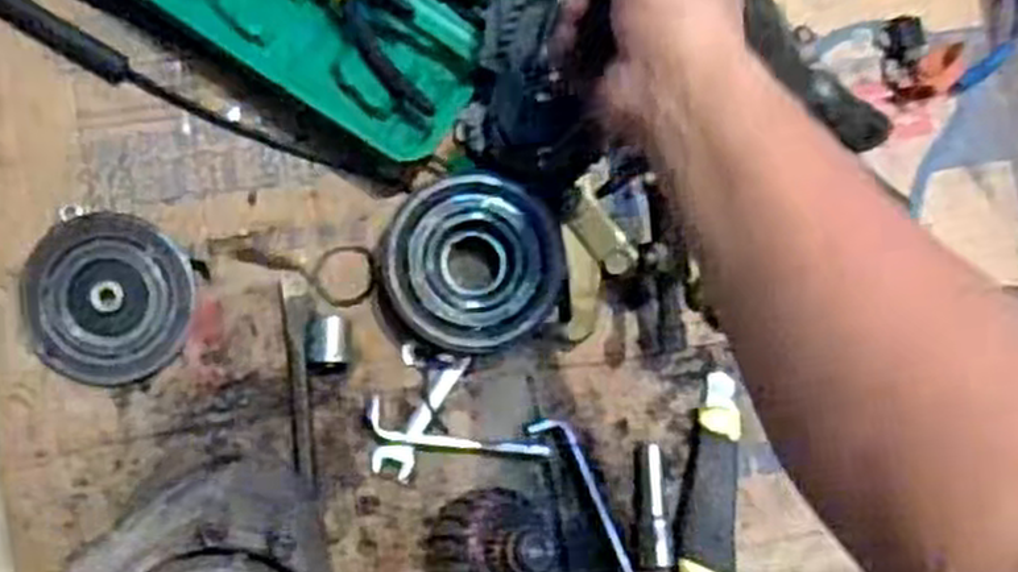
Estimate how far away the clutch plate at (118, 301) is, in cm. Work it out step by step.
Opposite edges: (19, 295), (197, 295)
Physical size ≈ 11.2 cm
Apparent size = 197 - 19 = 178 px
Focal length ≈ 1040 px
Distance = focal length × physical size / apparent size = 1040 × 11.2 / 178 = 65.4 cm
